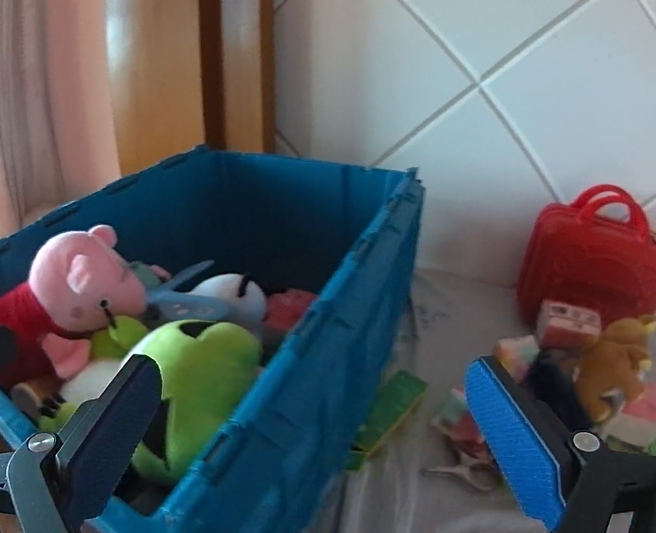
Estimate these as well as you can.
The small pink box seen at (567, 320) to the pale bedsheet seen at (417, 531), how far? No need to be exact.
roughly 42cm

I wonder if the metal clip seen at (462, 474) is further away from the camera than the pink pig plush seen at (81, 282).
yes

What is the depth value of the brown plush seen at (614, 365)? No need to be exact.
roughly 42cm

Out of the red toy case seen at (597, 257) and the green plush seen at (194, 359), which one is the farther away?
the red toy case

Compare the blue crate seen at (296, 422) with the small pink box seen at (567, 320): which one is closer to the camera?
the blue crate

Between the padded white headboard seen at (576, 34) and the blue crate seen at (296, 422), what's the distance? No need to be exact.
roughly 81cm

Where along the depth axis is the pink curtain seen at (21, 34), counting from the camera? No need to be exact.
roughly 88cm

